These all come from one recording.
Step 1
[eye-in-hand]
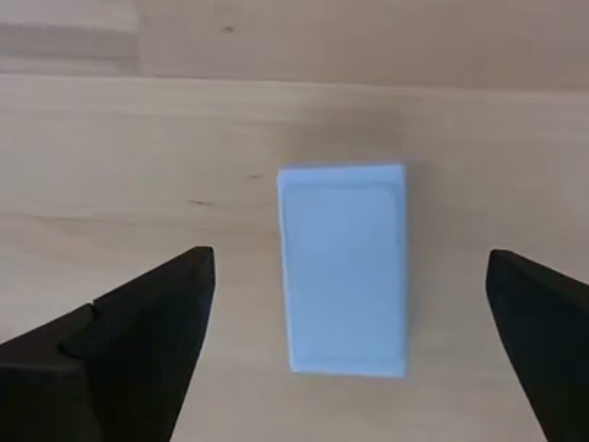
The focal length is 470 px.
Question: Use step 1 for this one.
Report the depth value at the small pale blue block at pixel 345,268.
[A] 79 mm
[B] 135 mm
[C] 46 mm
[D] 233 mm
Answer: [B]

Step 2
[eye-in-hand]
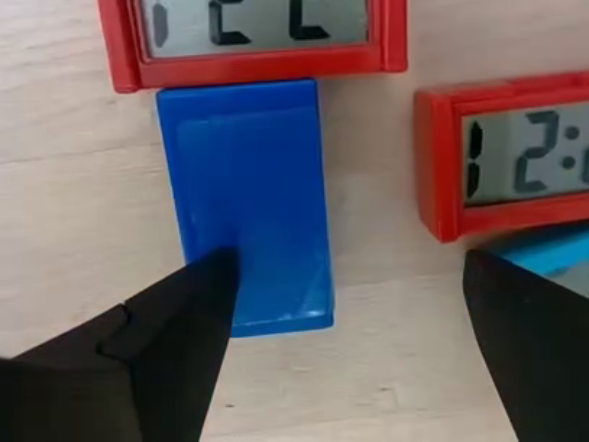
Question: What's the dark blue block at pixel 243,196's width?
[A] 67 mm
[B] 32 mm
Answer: [B]

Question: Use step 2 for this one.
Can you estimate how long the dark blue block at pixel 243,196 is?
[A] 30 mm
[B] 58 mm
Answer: [B]

